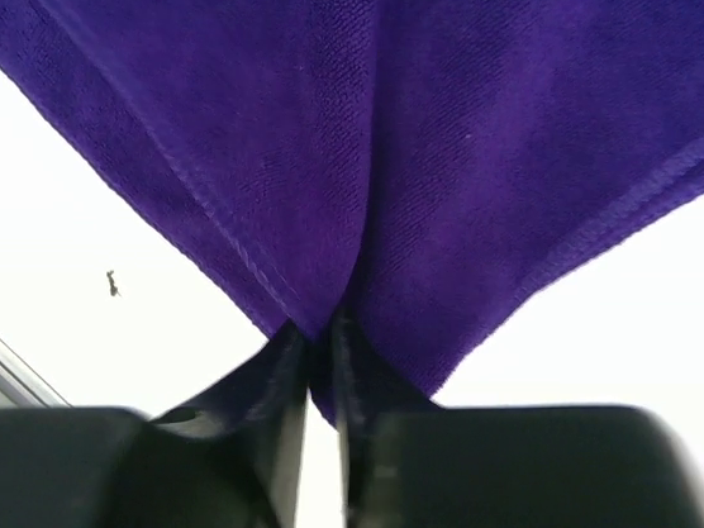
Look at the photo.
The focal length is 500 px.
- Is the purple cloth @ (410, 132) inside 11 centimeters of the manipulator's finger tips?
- yes
